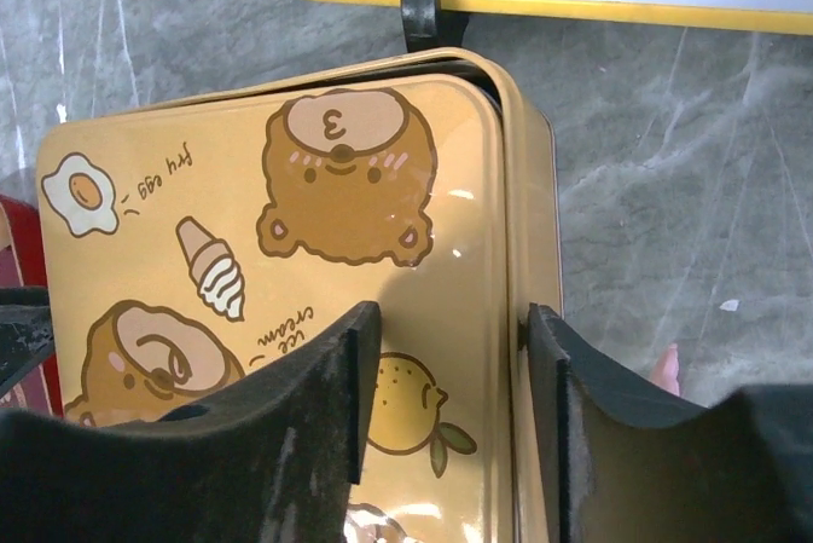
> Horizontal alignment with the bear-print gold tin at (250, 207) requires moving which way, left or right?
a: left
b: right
a
